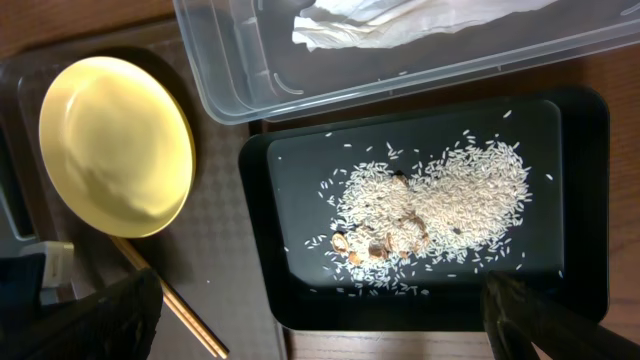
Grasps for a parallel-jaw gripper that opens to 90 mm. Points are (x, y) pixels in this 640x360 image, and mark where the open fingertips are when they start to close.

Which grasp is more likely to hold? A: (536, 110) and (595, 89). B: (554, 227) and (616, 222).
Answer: B

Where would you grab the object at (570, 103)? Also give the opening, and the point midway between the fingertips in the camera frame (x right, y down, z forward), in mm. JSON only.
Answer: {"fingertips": [[549, 222], [621, 190]], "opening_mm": 53, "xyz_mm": [211, 22, 253]}

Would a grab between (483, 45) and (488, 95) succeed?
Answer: No

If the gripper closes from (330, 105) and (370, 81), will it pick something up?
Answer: No

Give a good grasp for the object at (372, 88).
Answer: [[374, 73], [384, 101]]

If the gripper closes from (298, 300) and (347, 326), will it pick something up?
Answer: No

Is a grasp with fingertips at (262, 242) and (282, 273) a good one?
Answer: No

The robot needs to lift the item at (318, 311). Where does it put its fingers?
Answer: [[256, 260], [290, 255]]

